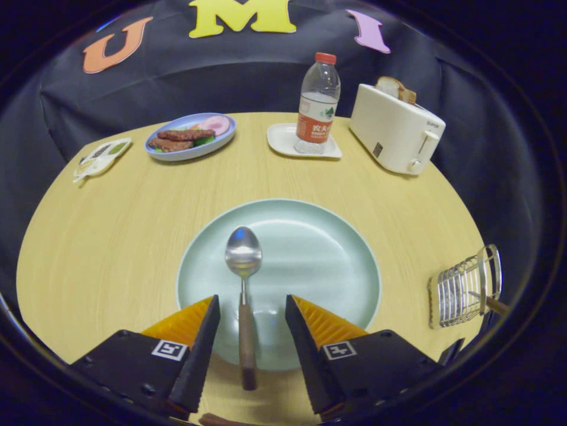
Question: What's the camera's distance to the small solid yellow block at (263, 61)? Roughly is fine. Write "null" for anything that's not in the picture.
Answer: null

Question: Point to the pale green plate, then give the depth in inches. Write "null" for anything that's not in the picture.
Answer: (309, 260), 8 in

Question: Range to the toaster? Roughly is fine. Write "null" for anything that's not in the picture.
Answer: 11 in

